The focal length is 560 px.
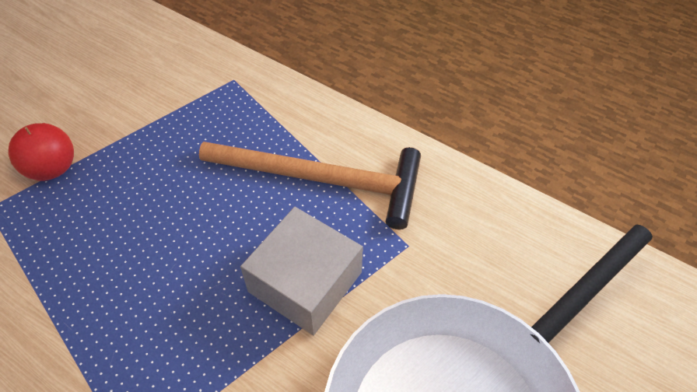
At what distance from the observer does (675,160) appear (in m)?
1.592

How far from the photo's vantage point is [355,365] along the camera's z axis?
55.9 centimetres

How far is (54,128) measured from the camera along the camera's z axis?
2.285 feet

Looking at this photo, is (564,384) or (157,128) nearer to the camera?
(564,384)

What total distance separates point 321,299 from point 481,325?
0.168 m

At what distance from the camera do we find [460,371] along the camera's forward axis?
57.5cm

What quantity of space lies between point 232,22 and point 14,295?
149.6cm

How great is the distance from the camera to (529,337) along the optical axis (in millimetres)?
561

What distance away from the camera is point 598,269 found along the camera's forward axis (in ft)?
1.902

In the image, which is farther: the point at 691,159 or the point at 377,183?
the point at 691,159

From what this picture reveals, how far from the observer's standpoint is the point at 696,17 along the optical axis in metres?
1.976

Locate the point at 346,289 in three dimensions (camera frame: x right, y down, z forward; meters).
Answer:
(-0.002, 0.104, 0.624)

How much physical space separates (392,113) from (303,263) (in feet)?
3.836

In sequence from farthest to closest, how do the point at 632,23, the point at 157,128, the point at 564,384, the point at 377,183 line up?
1. the point at 632,23
2. the point at 157,128
3. the point at 377,183
4. the point at 564,384

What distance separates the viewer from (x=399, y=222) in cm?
66.6

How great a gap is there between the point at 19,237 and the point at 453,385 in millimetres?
527

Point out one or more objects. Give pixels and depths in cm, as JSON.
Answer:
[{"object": "box", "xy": [302, 269], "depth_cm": 58.0}, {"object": "hammer", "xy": [330, 174], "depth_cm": 70.0}]

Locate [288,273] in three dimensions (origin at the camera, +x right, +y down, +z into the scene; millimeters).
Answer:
(-61, 79, 577)
